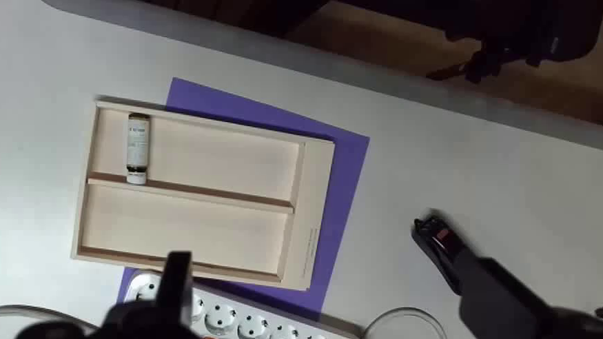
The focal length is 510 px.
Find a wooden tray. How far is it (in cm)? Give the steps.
Location: (228, 204)
Endpoints: (81, 177), (321, 216)
Size in the image = sqrt((321 - 81)^2 + (216 - 177)^2) = 243 px
Real size: about 29.2 cm
Depth = focal length * real size / size in the image = 510 * 29.2 / 243 = 61.3 cm
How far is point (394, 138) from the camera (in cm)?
64.7
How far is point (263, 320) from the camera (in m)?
0.623
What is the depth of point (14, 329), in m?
0.595
